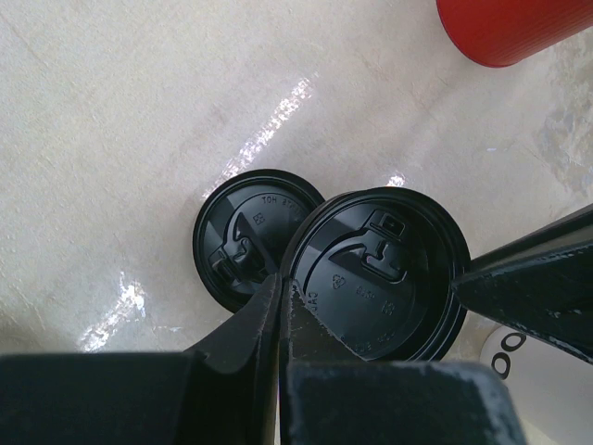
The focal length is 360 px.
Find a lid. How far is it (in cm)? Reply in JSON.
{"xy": [247, 222], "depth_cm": 21.3}
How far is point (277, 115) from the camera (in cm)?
24.1
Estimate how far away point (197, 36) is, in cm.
22.5
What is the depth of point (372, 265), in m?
0.168
